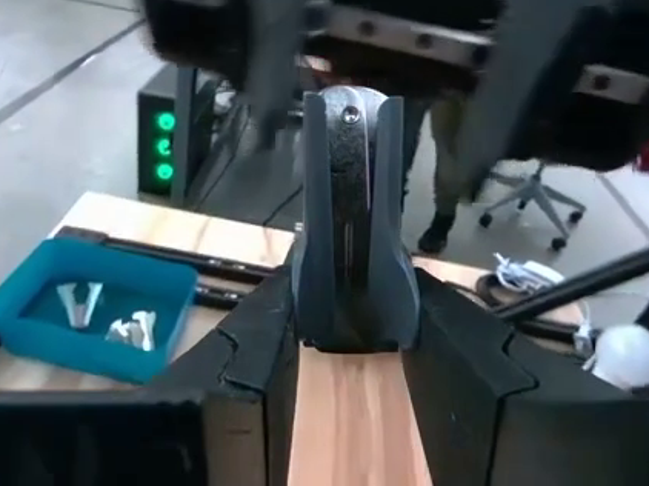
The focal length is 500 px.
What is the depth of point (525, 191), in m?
2.595
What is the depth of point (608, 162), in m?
0.175
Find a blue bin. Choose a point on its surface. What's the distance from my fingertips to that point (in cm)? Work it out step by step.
Where the fingertips would meet: pixel (349, 300), depth ≈ 11.0 cm
Blue bin: pixel (148, 283), depth ≈ 59.5 cm
Ahead = object depth − fingertip depth = 59.5 − 11.0 = 48.5 cm
Right of the fingertips ≈ -19.5 cm
Down from the fingertips ≈ 6.5 cm
Total distance = √(ahead² + right² + down²) = √(48.5² + (-19.5)² + 6.5²) = 52.7 cm
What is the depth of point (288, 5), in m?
0.142
